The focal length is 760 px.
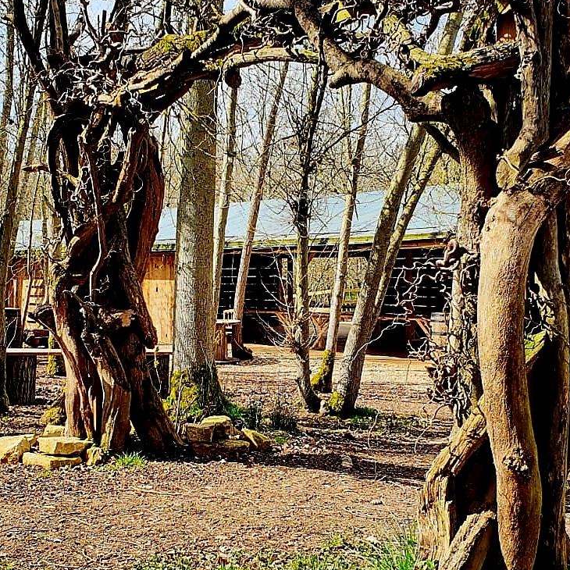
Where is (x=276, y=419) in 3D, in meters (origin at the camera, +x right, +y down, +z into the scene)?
(-0.10, 1.56, 8.72)

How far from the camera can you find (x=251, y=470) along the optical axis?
22.2ft

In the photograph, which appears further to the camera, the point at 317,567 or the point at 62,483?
the point at 62,483

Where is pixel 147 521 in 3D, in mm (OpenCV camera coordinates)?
(-932, 1613, 5085)

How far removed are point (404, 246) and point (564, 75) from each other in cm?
1513

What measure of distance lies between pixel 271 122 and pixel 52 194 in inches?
197

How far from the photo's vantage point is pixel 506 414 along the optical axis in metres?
3.30

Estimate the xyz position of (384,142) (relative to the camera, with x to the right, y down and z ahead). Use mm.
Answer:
(1517, -2171, 11847)

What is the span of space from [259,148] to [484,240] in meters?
8.73

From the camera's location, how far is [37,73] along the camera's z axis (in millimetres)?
6862

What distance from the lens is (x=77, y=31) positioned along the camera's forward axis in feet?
22.6

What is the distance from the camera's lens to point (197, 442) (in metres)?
7.22

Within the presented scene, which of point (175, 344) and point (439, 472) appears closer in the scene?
point (439, 472)

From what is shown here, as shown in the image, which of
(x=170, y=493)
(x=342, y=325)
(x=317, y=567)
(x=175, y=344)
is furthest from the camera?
(x=342, y=325)

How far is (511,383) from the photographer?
327 cm

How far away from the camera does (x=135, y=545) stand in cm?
458

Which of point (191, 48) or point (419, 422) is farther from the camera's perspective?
point (419, 422)

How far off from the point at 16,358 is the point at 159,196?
12.3 feet

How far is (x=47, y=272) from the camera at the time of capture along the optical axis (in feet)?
23.3

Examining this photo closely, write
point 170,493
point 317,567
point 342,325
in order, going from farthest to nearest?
point 342,325, point 170,493, point 317,567

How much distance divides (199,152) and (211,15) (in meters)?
2.17

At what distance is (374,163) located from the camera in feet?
44.0

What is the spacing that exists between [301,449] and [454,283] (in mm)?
4357
